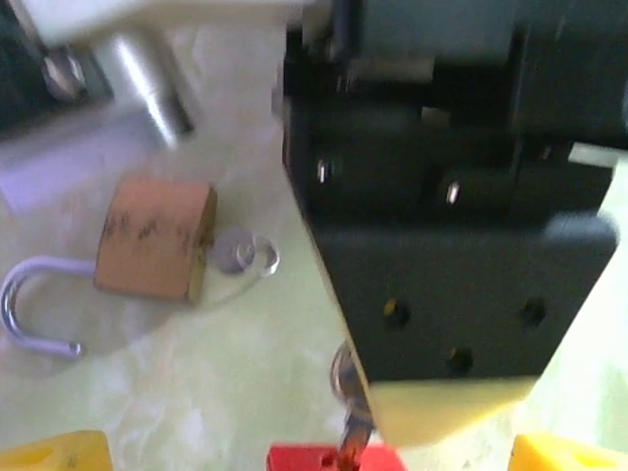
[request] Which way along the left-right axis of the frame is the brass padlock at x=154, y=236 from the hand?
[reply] left
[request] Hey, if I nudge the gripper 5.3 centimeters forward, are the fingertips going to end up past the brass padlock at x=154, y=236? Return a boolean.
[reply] false
